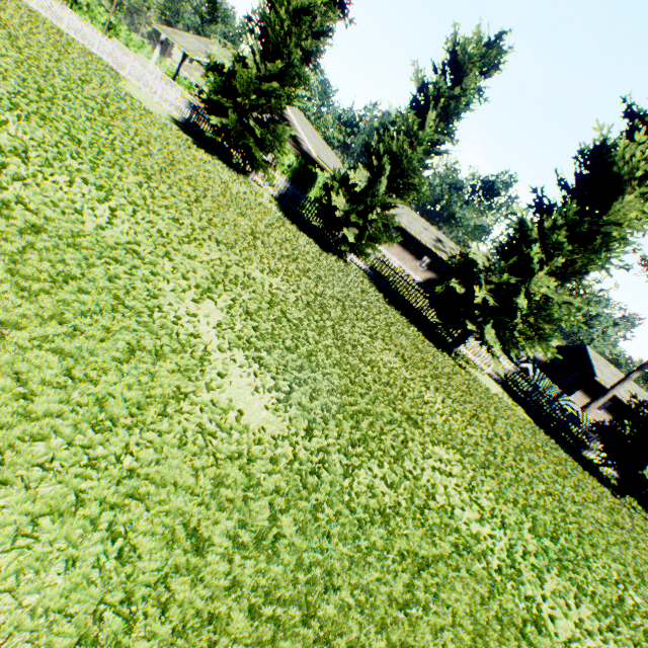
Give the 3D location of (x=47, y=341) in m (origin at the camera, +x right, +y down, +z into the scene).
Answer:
(-2.33, 0.15, 2.73)

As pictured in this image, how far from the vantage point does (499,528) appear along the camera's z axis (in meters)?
5.18

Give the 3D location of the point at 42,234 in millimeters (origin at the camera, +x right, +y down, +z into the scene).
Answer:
(-3252, -1033, 3736)

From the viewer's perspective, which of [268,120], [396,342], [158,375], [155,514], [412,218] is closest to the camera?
[155,514]

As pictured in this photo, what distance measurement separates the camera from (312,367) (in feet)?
17.5

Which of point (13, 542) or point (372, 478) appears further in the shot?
point (372, 478)

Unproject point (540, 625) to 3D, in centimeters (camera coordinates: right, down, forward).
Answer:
(260, 362, 389)

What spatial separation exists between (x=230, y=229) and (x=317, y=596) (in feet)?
26.1

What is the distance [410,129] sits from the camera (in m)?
12.9

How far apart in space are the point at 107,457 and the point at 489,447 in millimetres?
8463

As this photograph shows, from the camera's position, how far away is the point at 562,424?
17.3 m

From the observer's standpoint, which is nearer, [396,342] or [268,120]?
[396,342]

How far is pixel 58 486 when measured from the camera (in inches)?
81.0

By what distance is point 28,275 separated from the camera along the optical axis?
3129mm

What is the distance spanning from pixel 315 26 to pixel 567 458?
836 inches

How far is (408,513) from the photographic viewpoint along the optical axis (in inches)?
157

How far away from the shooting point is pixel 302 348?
562 cm

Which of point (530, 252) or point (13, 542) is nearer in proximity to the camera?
point (13, 542)

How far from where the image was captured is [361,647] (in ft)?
8.01

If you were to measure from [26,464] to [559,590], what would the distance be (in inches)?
263

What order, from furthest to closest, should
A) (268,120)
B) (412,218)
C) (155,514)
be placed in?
(412,218) → (268,120) → (155,514)

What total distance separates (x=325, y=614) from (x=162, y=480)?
1.58 m

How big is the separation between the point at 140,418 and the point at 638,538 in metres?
15.2
